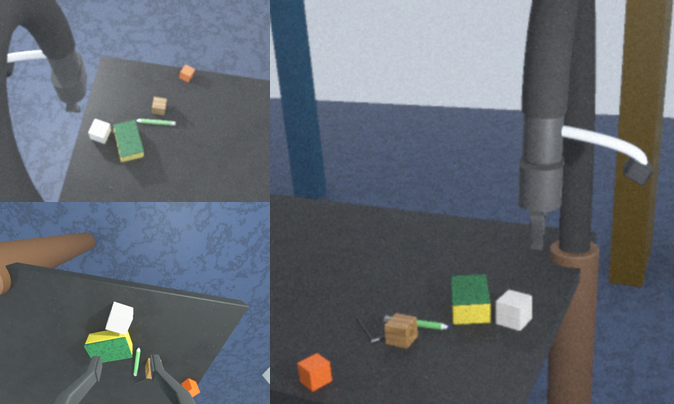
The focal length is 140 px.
farther of the pen at pixel (137, 361) and the sponge at pixel (109, 346) ... the pen
measured depth of the block at pixel (119, 318) ... 9.7 in
the spot at (25, 350) vs the spot at (161, 261) closest ... the spot at (25, 350)
shallower of the cube at pixel (191, 386) and the spot at (144, 218) ... the cube at pixel (191, 386)
